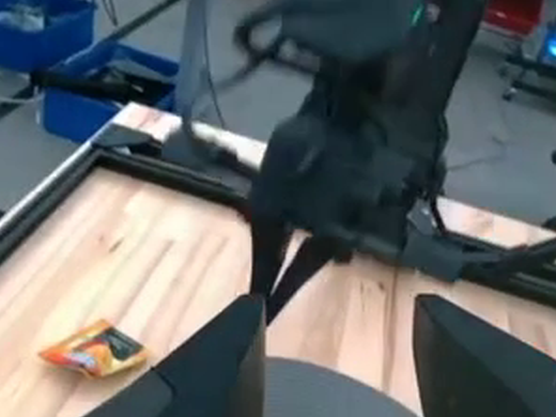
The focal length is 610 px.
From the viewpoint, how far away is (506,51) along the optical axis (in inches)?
165.97

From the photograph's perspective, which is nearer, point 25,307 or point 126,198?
point 25,307

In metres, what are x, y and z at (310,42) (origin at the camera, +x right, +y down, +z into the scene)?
(0.015, -0.074, 0.271)

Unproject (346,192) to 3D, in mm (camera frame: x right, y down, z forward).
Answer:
(34, -8, 303)

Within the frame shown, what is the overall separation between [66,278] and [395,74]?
410mm

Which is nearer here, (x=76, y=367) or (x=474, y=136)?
(x=76, y=367)

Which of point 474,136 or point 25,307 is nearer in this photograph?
point 25,307

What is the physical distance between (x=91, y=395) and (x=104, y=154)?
350mm

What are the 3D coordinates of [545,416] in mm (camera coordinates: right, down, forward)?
(28, 21, 62)

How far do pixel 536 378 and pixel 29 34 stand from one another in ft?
9.291

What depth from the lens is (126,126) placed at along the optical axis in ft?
2.670

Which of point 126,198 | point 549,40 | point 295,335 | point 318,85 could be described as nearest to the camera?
point 318,85

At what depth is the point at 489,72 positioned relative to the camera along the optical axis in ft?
13.448

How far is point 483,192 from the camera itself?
2.706 m

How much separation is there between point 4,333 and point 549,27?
13.323ft

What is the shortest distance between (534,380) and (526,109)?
12.934 feet

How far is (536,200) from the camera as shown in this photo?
2761 millimetres

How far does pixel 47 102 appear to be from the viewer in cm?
230.1

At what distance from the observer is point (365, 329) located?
630 mm

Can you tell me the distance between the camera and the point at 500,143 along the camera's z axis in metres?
3.172

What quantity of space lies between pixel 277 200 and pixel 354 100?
6.8cm

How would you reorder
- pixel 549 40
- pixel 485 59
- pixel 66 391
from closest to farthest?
1. pixel 66 391
2. pixel 549 40
3. pixel 485 59

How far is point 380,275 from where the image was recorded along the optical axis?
71.0cm
